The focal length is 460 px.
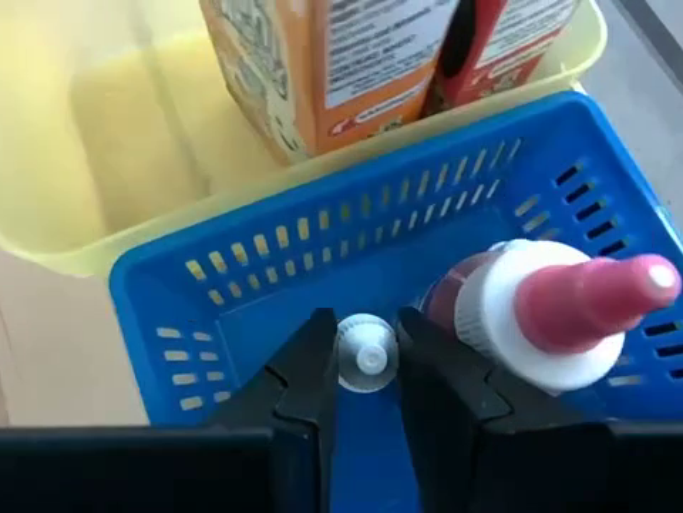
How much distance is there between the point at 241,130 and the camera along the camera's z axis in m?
0.20

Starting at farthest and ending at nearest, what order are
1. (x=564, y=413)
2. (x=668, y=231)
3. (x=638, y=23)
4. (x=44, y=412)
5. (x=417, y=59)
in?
(x=638, y=23) → (x=44, y=412) → (x=668, y=231) → (x=417, y=59) → (x=564, y=413)

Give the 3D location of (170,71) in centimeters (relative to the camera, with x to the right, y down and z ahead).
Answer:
(-7.7, -8.2, 20.4)

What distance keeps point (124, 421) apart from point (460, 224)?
146mm

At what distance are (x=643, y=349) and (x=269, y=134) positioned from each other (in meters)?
0.14

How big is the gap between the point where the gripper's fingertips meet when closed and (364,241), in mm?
66

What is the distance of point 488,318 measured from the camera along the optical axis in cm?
8.1

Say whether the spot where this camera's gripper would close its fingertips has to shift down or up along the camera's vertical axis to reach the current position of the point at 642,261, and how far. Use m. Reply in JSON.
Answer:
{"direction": "up", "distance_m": 0.017}

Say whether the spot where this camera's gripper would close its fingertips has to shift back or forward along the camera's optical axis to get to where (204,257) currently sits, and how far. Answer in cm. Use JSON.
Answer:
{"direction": "forward", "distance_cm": 2.2}

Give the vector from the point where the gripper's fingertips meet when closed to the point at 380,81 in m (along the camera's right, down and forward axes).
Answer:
(0.001, -0.059, 0.000)

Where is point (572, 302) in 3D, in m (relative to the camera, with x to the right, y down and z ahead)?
(0.034, 0.007, 0.068)

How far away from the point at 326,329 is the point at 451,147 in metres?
0.07

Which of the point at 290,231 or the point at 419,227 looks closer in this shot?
the point at 290,231

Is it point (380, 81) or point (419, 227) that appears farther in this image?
point (419, 227)

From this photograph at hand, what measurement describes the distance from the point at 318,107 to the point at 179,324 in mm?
77

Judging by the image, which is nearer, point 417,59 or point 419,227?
point 417,59

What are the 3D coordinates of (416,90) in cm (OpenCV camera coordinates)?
(2.0, -4.4, 12.2)

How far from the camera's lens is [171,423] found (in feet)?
0.37

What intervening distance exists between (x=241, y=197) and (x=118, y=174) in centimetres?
9.6

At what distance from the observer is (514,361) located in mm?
78

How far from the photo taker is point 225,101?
0.20 metres

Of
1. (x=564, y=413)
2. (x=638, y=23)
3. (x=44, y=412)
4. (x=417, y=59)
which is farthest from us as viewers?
(x=638, y=23)

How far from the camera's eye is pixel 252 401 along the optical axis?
0.211ft

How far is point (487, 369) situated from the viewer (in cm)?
7.5

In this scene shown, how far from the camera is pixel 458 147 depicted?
137 millimetres

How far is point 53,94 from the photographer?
19.6 centimetres

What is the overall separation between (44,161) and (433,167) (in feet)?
0.45
